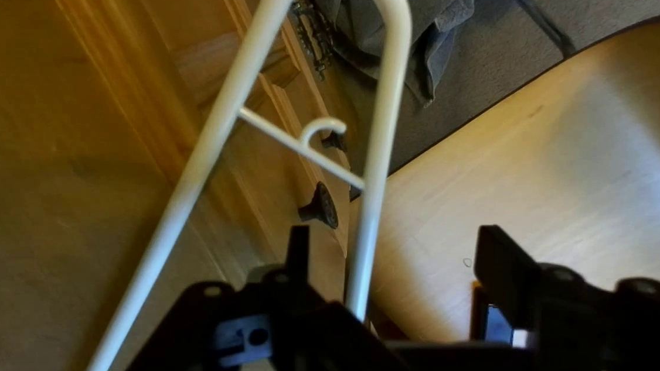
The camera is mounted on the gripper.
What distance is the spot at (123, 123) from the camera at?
14.1 centimeters
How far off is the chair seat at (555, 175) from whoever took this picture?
51.4 centimeters
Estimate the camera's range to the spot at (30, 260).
16.9 centimeters
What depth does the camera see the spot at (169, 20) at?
18.9 centimeters
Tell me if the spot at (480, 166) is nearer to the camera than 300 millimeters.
No
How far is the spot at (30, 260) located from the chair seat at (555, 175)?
51.9 centimeters
